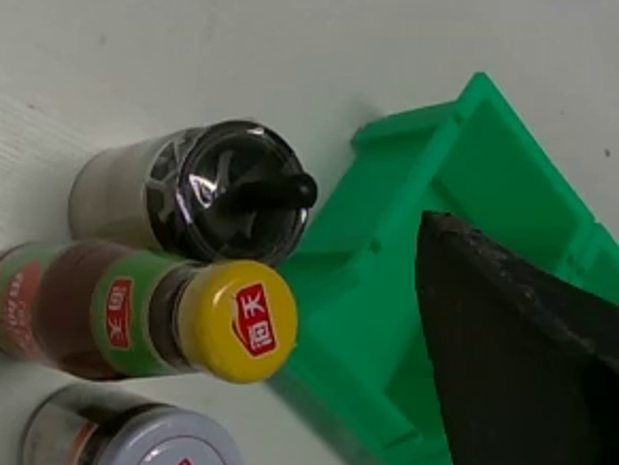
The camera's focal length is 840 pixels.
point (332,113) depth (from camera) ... 494 millimetres
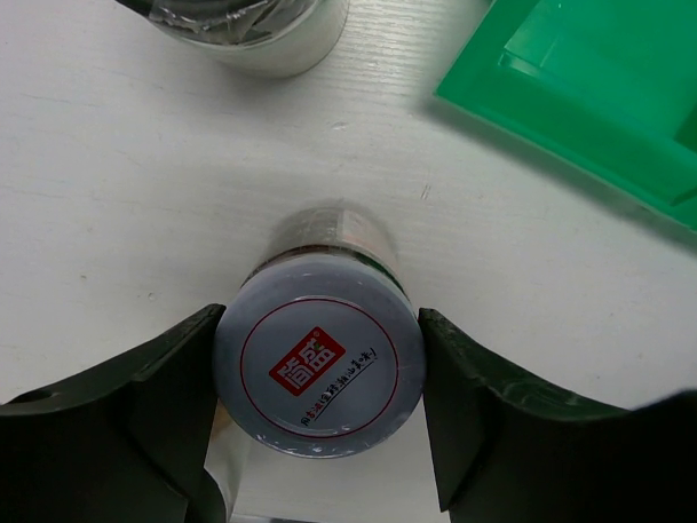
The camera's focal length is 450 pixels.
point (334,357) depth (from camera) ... 122 millimetres
